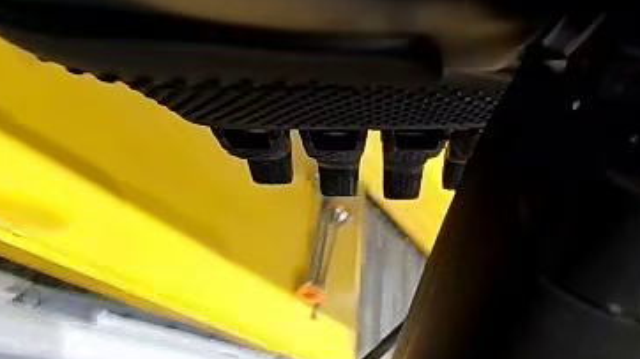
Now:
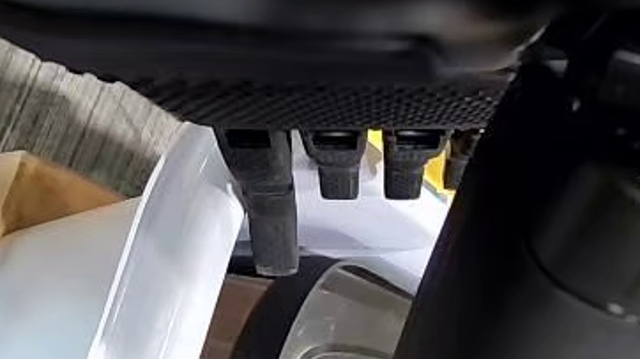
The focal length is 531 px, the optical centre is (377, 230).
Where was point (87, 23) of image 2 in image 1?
on the gripper
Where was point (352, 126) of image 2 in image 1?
on the gripper
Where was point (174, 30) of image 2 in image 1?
on the gripper
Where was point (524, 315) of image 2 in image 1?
on the gripper
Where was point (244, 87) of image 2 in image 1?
on the gripper
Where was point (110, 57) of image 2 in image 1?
on the gripper
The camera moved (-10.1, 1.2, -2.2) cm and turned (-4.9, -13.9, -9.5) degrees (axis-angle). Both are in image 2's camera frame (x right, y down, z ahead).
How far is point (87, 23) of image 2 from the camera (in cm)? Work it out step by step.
Match in image 1: it moves with the camera, so can't triangulate
Depth by eye ≈ 5.3 cm
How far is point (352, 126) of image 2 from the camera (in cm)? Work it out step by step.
Match in image 1: it moves with the camera, so can't triangulate
Depth by eye ≈ 10.6 cm
